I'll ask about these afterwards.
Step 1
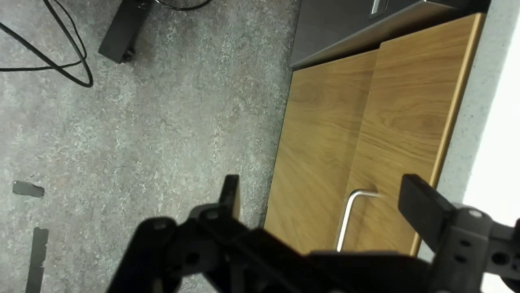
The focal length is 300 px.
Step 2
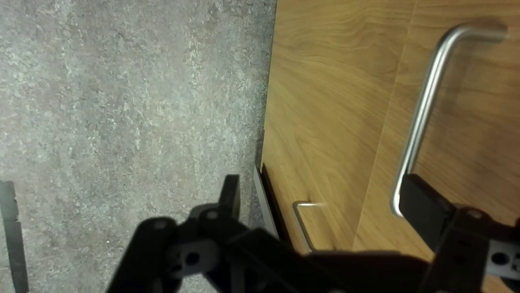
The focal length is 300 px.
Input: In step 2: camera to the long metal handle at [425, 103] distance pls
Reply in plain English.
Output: Approximately 153 mm.
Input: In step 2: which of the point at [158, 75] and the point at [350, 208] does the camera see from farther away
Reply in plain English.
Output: The point at [158, 75] is farther.
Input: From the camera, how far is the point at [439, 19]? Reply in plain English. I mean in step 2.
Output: Maybe 181 mm.
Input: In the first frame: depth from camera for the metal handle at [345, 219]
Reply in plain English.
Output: Depth: 345 mm.
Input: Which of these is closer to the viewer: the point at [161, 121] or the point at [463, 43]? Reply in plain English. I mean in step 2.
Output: Should be the point at [463, 43].
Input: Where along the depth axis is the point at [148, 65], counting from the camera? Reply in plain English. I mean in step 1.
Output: It's 974 mm away.
